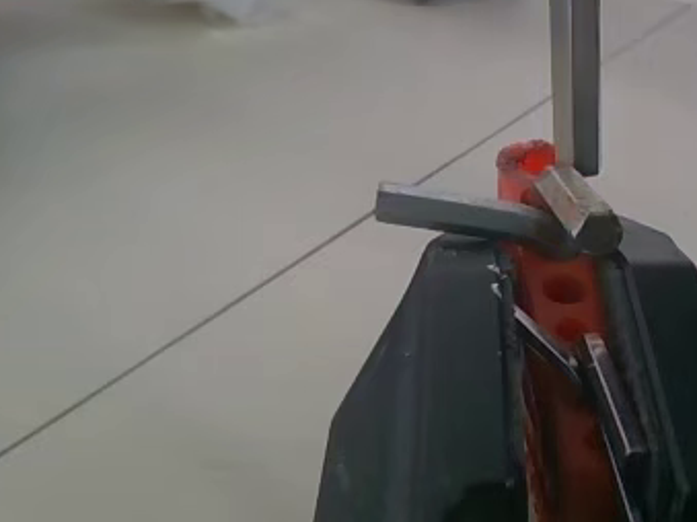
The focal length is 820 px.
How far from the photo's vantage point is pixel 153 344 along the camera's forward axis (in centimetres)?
27.7

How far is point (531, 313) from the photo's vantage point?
0.255 ft

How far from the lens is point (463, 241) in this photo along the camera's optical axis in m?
0.083

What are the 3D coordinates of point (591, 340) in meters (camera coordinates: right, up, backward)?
(0.022, -0.007, -0.073)

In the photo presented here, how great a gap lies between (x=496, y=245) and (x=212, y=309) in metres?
0.219

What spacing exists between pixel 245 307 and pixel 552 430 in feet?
0.749

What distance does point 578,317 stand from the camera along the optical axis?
76mm

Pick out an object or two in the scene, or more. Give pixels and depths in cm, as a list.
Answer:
- hex key holder (562, 479): 6.8 cm

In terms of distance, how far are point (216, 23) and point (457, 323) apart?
0.459 m

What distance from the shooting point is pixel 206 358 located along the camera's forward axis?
0.272 metres

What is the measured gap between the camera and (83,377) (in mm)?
265

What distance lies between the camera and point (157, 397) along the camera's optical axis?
0.852ft

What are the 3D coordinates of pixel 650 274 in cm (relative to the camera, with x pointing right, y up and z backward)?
(2.8, -0.1, -7.2)

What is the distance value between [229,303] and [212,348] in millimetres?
22

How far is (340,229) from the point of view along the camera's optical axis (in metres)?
0.331
